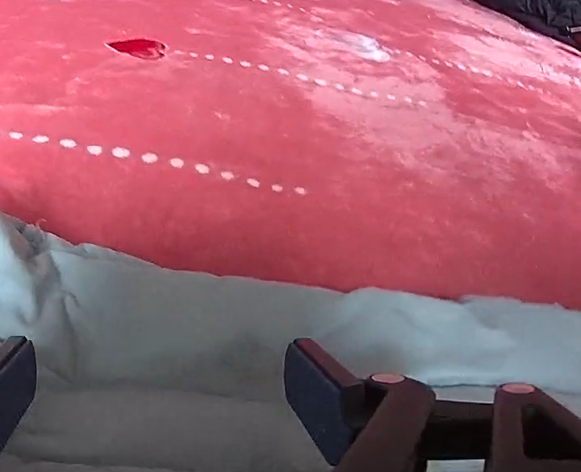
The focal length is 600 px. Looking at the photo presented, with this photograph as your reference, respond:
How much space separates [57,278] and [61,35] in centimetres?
38.4

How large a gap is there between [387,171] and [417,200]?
0.04m

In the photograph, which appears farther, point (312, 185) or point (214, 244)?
point (312, 185)

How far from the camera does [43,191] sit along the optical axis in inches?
12.02

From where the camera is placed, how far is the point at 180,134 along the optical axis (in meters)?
0.39

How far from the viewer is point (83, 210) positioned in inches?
11.90

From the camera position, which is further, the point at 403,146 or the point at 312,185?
the point at 403,146

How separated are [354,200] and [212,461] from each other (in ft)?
0.81

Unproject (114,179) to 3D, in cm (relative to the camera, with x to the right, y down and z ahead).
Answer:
(-10.0, -3.2, 33.1)

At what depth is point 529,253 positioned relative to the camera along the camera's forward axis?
38.4 cm

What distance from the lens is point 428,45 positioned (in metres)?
0.73

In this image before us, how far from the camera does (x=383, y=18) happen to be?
789mm

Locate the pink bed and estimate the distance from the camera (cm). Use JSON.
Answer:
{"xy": [196, 82], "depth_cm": 46.2}

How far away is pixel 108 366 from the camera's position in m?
0.18

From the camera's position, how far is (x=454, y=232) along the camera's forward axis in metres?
0.38

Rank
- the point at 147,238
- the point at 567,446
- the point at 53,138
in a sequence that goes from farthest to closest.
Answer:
the point at 53,138, the point at 147,238, the point at 567,446

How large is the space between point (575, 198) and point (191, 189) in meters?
0.33

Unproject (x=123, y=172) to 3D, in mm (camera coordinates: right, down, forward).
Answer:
(-97, -37, 340)
